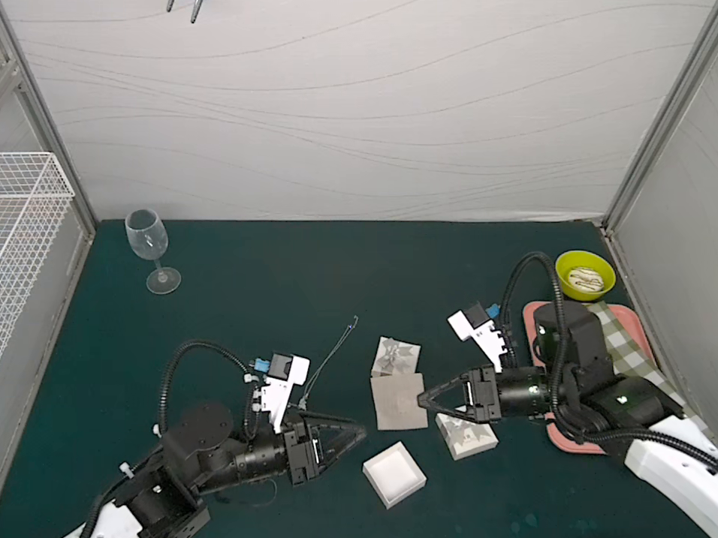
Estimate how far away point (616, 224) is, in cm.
125.7
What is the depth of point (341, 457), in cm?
64.7
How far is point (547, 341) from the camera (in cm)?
61.0
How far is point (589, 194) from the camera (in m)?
1.217
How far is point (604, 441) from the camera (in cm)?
55.5
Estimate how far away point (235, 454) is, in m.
0.592
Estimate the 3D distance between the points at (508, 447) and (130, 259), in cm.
75.1
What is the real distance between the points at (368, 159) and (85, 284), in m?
0.645
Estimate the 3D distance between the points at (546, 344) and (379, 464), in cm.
39.4
